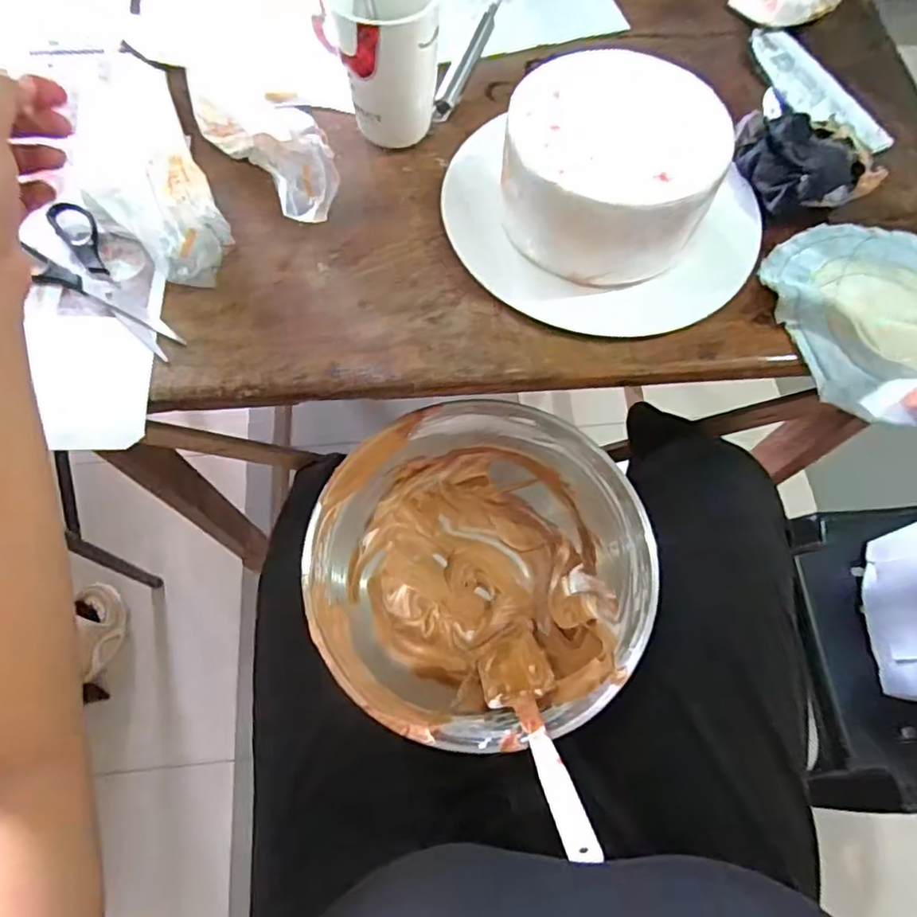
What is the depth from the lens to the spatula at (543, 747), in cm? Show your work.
Opposite edges: (496, 638), (603, 861)
Physical size across the view ≈ 15.4 cm
Size in pixels = √((603 - 496)² + (861 - 638)²) = 247 px
Focal length ≈ 610 px
Distance = focal length · physical size / size in pixels = 610 · 15.4 / 247 = 38.0 cm
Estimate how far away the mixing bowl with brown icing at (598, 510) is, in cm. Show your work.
Opposite edges: (302, 576), (659, 576)
Physical size across the view ≈ 27.6 cm
Size in pixels = 659 - 302 = 357 px
Distance = focal length · physical size / size in pixels = 610 · 27.6 / 357 = 47.2 cm
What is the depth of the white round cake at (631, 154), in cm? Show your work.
Opposite edges: (614, 48), (614, 287)
Physical size across the view ≈ 16.9 cm
Size in pixels = 287 - 48 = 239 px
Distance = focal length · physical size / size in pixels = 610 · 16.9 / 239 = 43.1 cm
